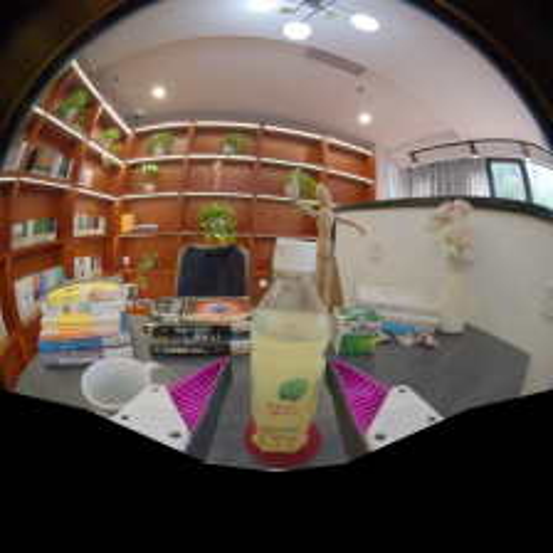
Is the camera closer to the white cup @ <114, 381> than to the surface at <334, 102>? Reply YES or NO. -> YES.
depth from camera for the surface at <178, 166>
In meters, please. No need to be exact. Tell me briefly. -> 2.0 m, roughly.
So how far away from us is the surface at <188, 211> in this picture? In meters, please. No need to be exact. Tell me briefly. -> Approximately 2.2 m.
